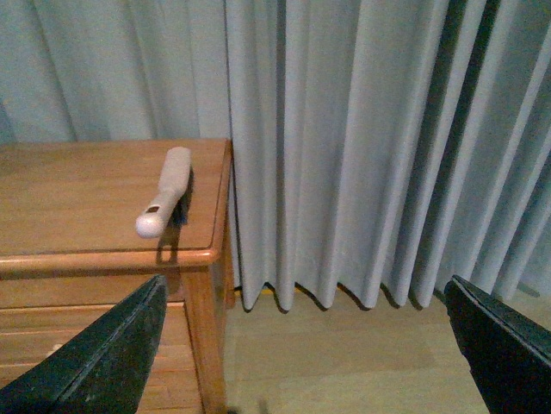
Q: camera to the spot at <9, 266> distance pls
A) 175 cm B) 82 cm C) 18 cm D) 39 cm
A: D) 39 cm
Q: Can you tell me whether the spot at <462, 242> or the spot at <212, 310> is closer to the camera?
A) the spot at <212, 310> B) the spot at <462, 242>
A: A) the spot at <212, 310>
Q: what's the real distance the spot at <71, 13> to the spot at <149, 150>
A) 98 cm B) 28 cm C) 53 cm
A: B) 28 cm
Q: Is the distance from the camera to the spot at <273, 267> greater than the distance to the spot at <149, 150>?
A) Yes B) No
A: A) Yes
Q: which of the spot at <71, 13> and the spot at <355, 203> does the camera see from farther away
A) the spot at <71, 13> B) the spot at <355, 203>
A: B) the spot at <355, 203>
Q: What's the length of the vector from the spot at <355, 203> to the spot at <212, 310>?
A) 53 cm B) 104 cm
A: A) 53 cm
